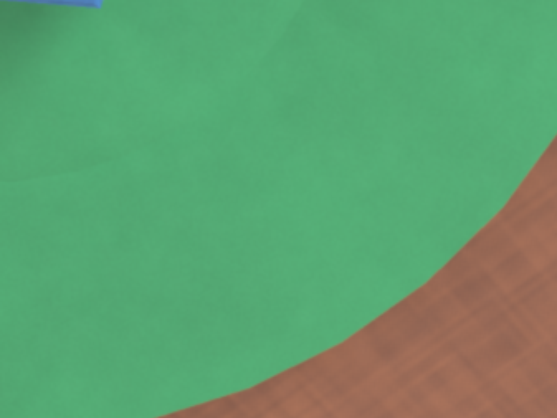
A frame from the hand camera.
**Question:** Compare the depth of the spot at [281, 399] and the spot at [423, 5]; which is closer to the camera?
**Answer:** The spot at [423, 5]

**Question:** Compare the depth of the spot at [496, 397] and the spot at [204, 75]; which is closer to the camera?
**Answer:** The spot at [204, 75]

**Question:** The spot at [222, 61] is how far from the camera? No need to be exact. Don't use digits.
**Answer:** Twenty-three centimetres

**Question:** How far away from the viewer does the spot at [379, 147] sit? No need to be exact. Don't use digits.
**Answer:** Twenty-three centimetres

